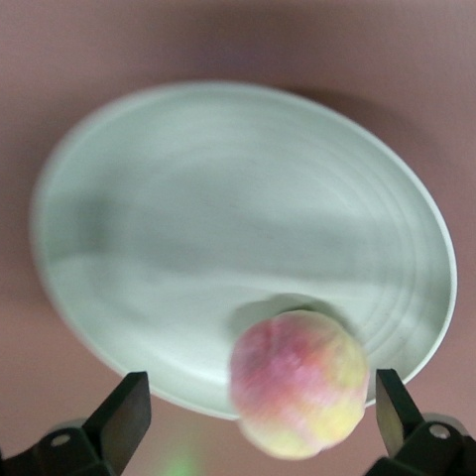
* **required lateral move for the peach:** Right.
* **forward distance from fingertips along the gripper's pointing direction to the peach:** 1.4 cm.
